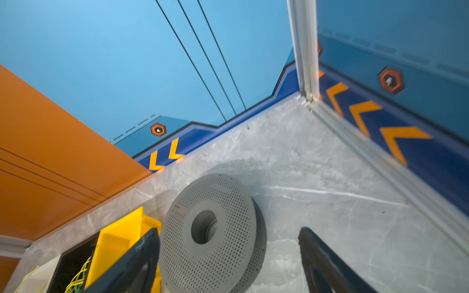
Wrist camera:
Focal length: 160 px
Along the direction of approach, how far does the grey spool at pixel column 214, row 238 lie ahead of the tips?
12.2 centimeters in the pointing direction.
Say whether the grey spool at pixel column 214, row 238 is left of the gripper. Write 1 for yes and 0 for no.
1
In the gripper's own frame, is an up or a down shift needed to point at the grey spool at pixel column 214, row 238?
You'd move down.
